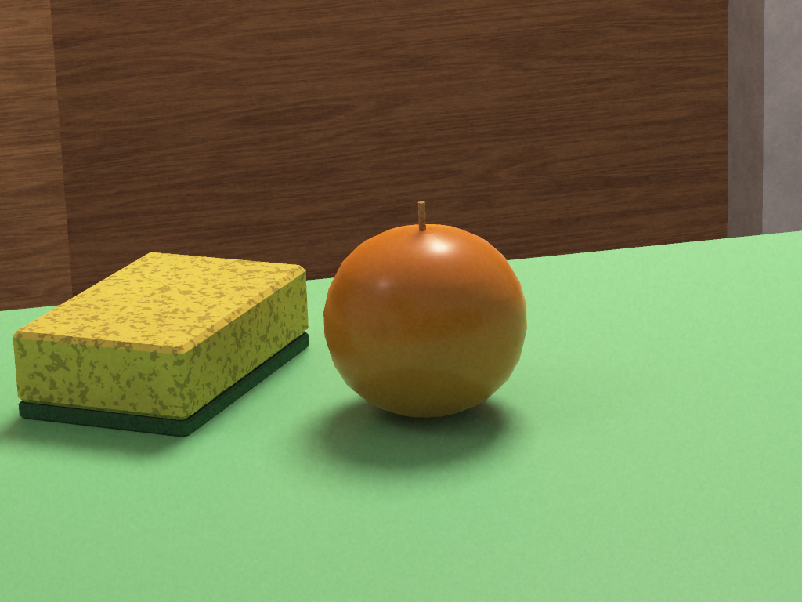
Euclidean distance the sponge seen at <161, 343> to the spot at <550, 166>:
2.4 m
distance between the spot at <463, 305> and the spot at <262, 258>:
2.3 m
the spot at <453, 215>–the spot at <547, 116> distance:
0.2 m
the spot at <75, 283> to the spot at <517, 121> straight line:
0.6 m
distance from camera to the spot at <262, 258>:
3.2 m
